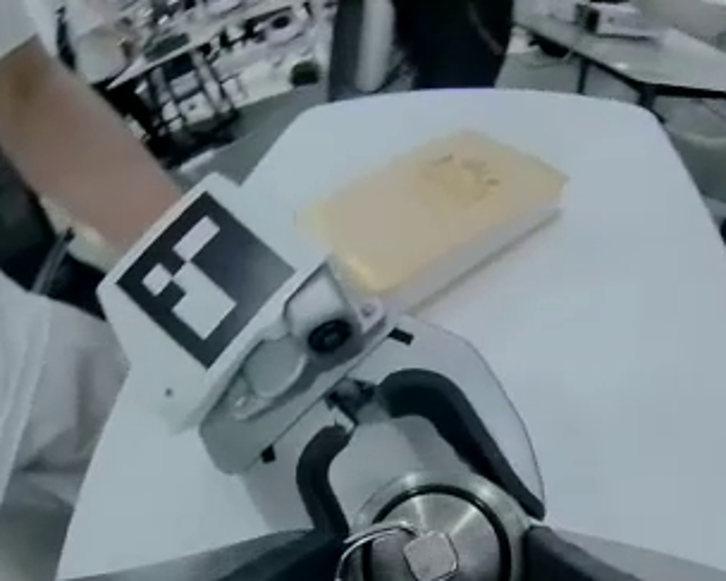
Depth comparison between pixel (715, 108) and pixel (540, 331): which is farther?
Pixel (715, 108) lies farther out.
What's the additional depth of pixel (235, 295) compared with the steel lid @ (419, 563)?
Close to 58 mm.
